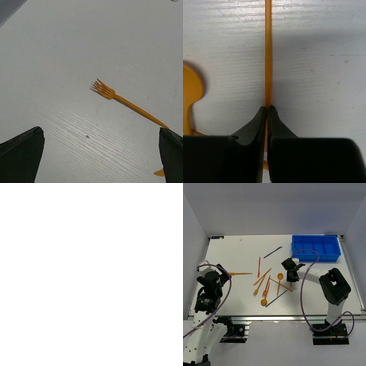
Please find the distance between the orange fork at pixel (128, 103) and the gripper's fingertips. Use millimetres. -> approx 276 mm
